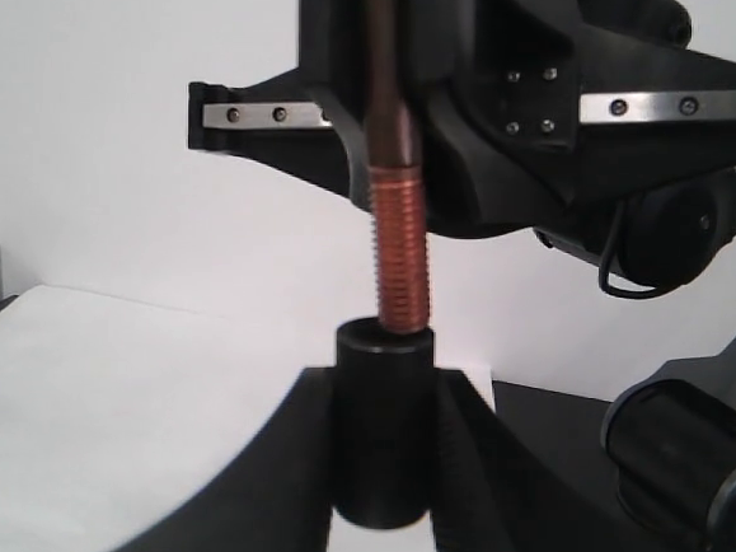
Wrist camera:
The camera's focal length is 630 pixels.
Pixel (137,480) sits 50 centimetres from the camera.
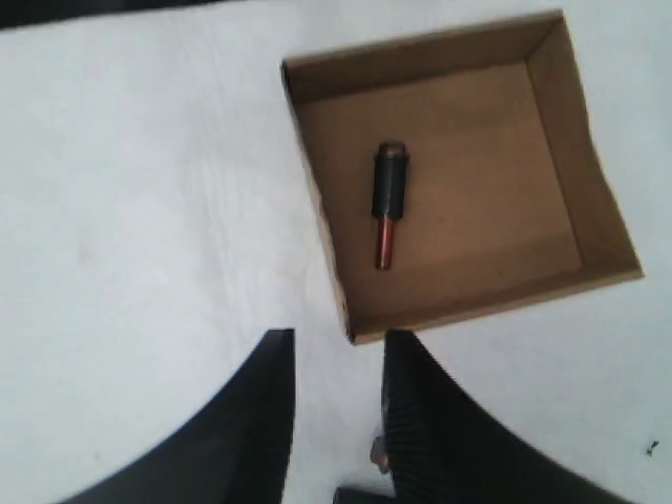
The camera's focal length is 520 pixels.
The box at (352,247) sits 31 centimetres from the camera.
